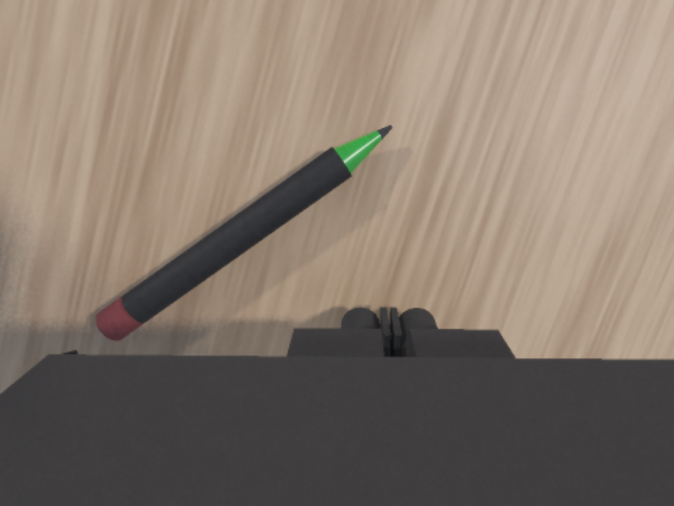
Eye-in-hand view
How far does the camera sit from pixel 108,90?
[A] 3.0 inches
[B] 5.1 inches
[B] 5.1 inches
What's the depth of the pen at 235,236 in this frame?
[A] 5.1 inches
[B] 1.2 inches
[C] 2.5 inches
[A] 5.1 inches
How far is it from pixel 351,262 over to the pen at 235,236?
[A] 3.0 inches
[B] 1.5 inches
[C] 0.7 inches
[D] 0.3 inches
[B] 1.5 inches
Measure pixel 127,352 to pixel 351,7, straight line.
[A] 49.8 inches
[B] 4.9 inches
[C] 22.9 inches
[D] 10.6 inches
[B] 4.9 inches
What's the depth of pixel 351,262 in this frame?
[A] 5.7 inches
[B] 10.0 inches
[A] 5.7 inches
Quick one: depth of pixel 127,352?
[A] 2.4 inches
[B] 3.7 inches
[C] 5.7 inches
[C] 5.7 inches
